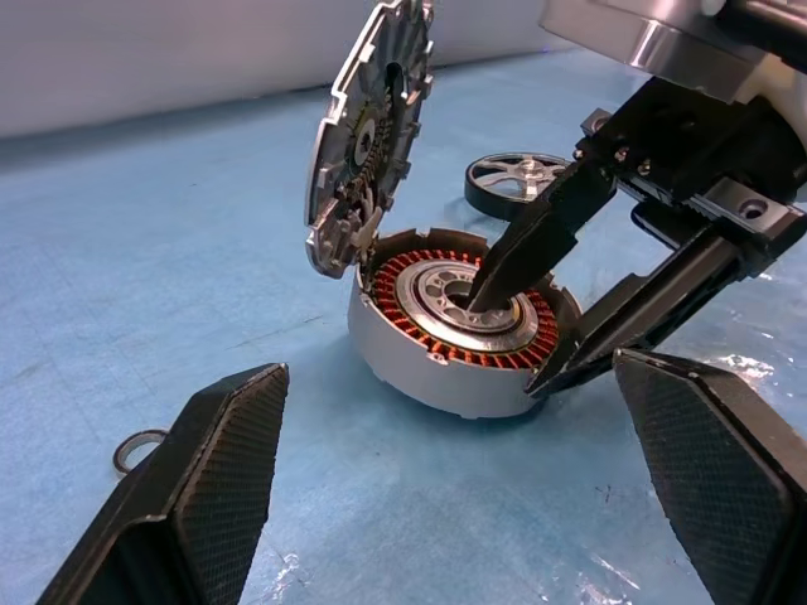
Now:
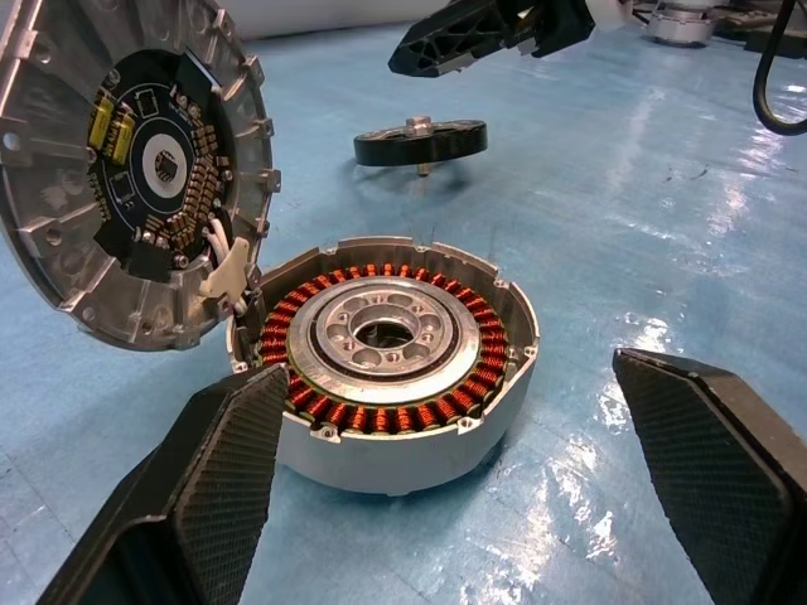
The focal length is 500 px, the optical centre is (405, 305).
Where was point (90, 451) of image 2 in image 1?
hidden
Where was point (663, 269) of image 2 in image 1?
[771, 312]
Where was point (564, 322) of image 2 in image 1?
hidden
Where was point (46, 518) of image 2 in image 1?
hidden
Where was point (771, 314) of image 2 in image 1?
out of view
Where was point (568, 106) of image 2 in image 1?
hidden
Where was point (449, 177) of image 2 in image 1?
hidden
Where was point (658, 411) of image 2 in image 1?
on the gripper
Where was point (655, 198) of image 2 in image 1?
hidden
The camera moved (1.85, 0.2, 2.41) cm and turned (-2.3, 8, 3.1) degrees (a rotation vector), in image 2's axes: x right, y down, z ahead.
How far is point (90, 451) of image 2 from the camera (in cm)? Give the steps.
In image 1: hidden, so can't triangulate
Depth by eye ≈ 14.5 cm
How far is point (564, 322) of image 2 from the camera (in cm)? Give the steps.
In image 1: hidden, so can't triangulate
Depth by eye ≈ 20.8 cm
